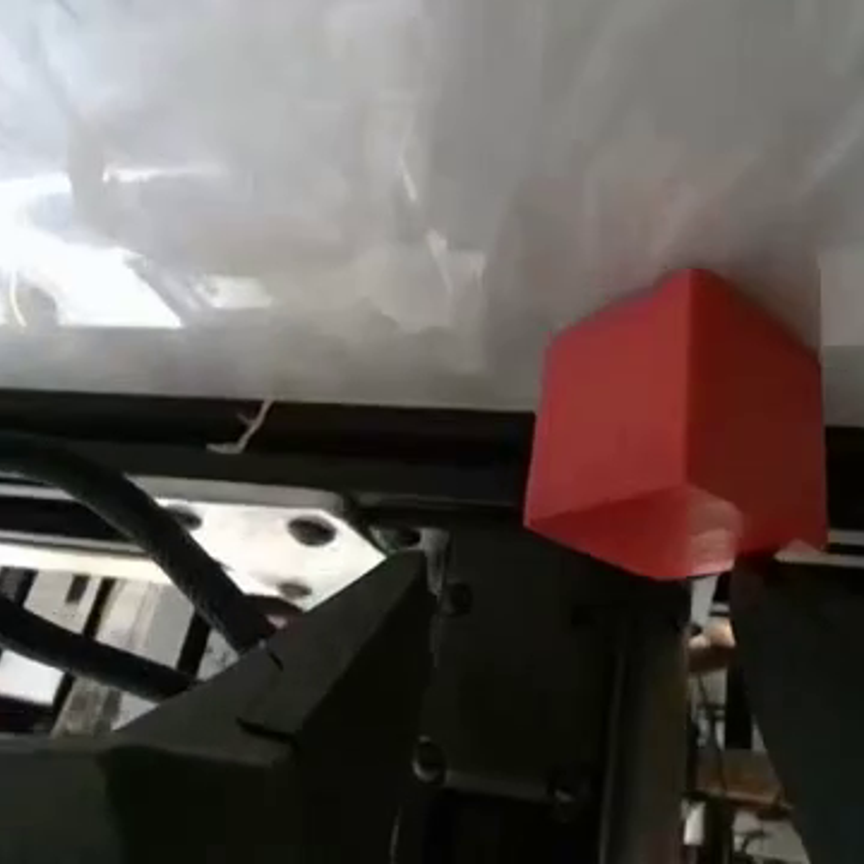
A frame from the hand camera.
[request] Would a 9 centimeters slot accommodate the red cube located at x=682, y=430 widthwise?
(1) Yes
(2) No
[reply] (1)
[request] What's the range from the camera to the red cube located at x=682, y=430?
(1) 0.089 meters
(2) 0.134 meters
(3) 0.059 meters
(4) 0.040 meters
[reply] (1)
